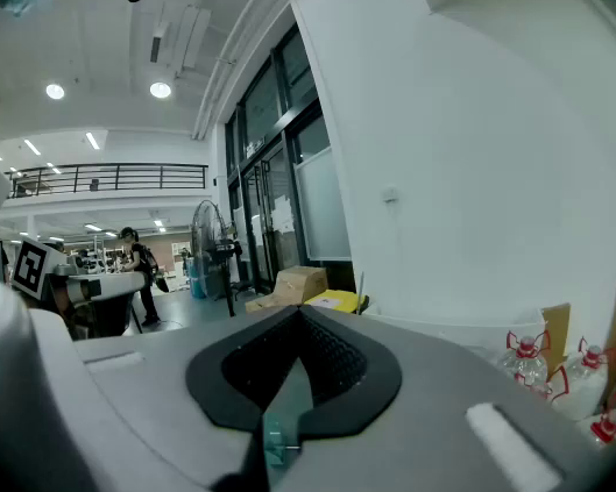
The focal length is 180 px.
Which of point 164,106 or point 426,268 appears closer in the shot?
point 426,268

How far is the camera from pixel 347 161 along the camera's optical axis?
123.2 centimetres

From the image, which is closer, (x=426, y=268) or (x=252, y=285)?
(x=426, y=268)

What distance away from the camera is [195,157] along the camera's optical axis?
4.497 metres

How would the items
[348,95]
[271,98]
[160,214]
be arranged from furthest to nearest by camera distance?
[160,214] → [271,98] → [348,95]

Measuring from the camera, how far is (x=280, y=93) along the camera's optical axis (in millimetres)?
2082

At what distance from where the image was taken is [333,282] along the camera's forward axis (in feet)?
7.547

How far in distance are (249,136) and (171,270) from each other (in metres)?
4.533

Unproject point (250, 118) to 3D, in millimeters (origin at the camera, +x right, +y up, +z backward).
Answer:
(-1244, 2764, -3107)

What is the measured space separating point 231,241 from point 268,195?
1.649 m

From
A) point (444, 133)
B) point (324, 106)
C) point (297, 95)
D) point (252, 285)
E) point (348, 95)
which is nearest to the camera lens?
point (444, 133)

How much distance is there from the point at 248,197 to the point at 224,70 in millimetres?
3012

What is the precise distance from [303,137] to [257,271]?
8.706ft

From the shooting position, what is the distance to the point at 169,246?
4.653 meters

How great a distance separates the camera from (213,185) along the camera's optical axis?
171.44 inches

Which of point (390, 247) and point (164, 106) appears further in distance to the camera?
point (164, 106)

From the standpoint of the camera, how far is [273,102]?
2412mm

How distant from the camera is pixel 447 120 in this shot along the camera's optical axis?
68.4cm

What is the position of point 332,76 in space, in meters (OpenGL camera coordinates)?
(0.231, 1.465, -1.110)

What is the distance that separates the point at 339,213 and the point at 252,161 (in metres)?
2.083

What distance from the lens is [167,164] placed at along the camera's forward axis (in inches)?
154.28

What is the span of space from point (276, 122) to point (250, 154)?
0.761 m

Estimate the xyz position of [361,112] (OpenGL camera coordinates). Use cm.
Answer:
(40.6, 96.7, -104.1)
